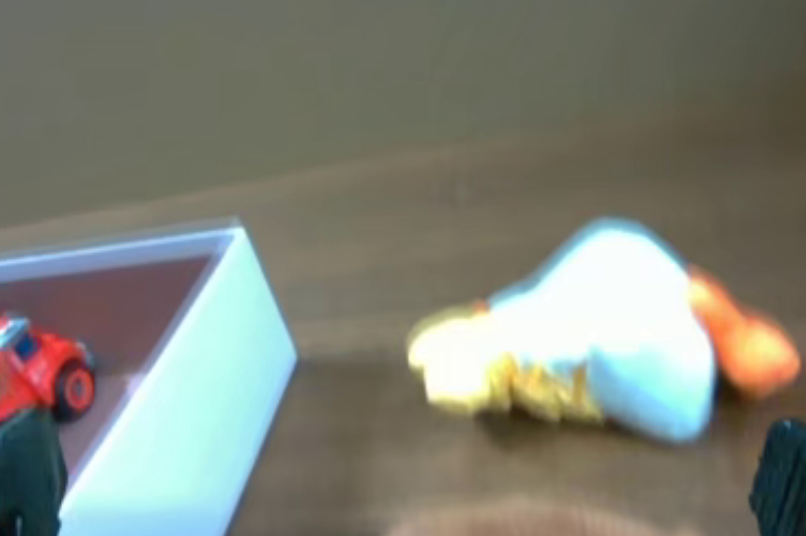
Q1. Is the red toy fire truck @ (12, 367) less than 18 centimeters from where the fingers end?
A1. no

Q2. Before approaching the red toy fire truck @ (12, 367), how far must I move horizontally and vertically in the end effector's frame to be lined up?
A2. 21.5 centimeters to the left, 17.0 centimeters down

